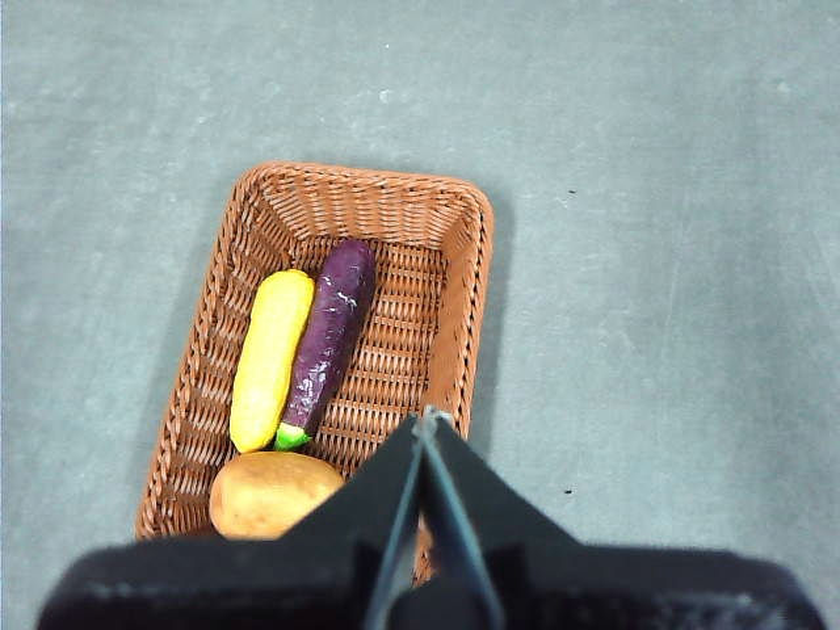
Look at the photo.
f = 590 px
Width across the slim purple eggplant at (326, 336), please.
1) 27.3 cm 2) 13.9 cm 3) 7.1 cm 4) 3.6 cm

4

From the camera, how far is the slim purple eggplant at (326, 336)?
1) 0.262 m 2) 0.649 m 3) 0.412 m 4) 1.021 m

3

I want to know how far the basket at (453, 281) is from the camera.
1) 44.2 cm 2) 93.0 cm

1

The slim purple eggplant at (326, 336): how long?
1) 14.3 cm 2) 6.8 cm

1

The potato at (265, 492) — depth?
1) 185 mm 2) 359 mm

2

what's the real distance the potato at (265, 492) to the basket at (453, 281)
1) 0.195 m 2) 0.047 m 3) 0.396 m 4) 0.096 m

1

